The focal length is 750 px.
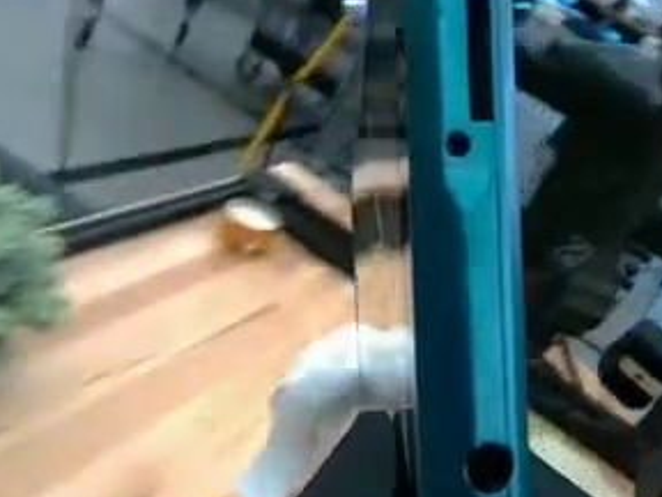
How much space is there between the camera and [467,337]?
68 mm

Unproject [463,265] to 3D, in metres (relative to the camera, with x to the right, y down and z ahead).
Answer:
(0.012, 0.002, 0.069)

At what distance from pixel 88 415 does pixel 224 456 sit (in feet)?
0.342

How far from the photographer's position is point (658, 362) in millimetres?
451

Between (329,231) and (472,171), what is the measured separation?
85.5 centimetres

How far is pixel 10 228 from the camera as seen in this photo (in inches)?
17.99

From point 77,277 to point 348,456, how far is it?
2.048ft

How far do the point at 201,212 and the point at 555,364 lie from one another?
0.421 metres

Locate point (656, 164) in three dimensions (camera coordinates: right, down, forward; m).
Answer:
(0.300, -0.077, 0.681)

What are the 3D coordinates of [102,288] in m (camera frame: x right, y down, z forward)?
(-0.202, 0.037, 0.669)

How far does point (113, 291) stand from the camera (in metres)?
0.674

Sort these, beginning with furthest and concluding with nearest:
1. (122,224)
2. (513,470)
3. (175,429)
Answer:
(122,224), (175,429), (513,470)

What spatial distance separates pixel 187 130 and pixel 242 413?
2432 millimetres

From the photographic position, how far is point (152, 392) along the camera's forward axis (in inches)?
23.13

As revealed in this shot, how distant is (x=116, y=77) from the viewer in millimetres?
3030

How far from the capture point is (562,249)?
72.5 cm

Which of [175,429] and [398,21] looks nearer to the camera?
[398,21]

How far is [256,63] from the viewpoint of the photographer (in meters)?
3.649

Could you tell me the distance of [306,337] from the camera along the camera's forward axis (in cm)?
74.4

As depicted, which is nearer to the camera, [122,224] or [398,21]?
[398,21]

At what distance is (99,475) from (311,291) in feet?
1.193

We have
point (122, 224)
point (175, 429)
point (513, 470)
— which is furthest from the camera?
point (122, 224)
